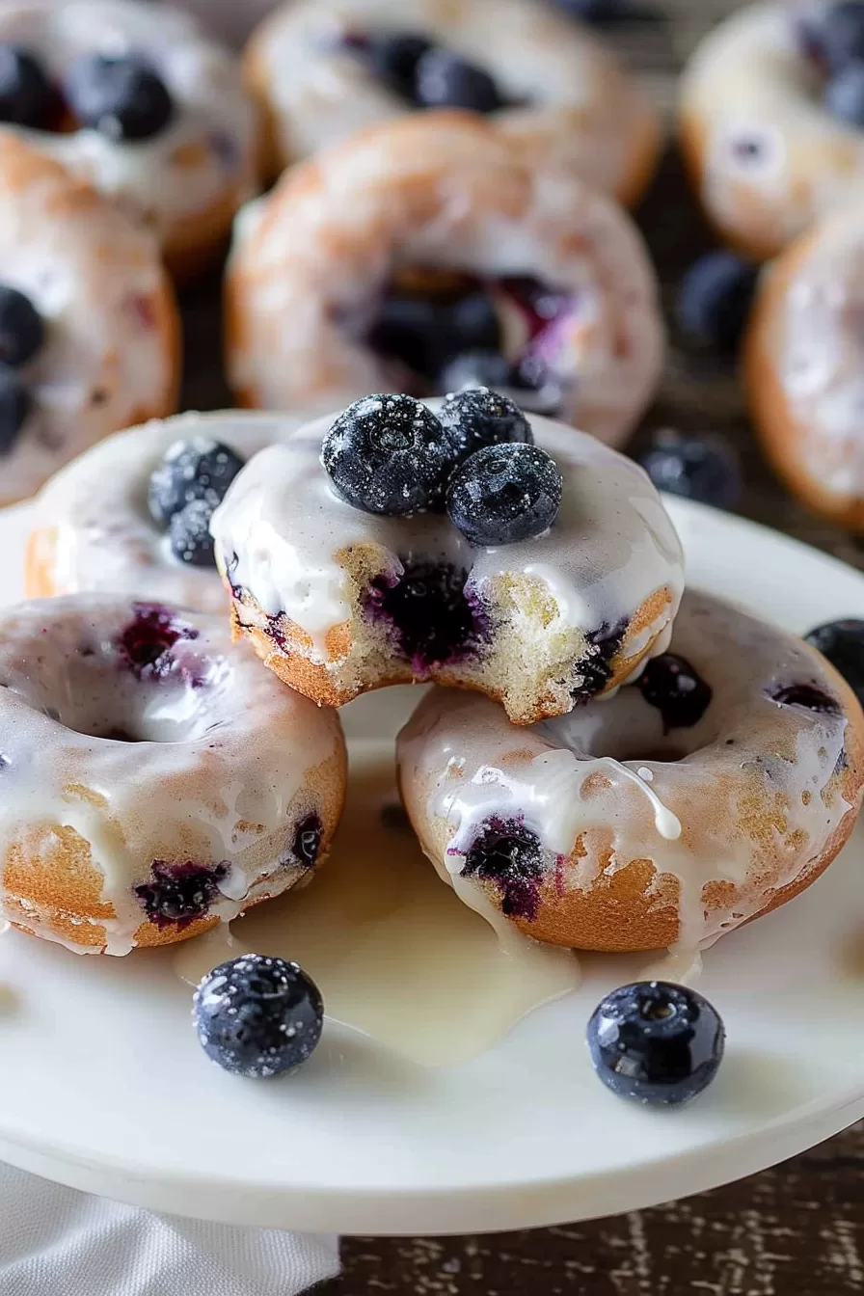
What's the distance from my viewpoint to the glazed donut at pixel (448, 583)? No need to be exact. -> 13 inches
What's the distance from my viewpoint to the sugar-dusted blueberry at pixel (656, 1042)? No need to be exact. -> 12 inches
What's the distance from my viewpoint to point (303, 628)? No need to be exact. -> 13 inches
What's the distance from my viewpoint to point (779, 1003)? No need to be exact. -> 13 inches
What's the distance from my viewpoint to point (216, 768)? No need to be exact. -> 13 inches
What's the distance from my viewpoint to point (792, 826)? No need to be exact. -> 13 inches
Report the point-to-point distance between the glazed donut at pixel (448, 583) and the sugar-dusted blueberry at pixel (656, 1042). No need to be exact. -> 3 inches
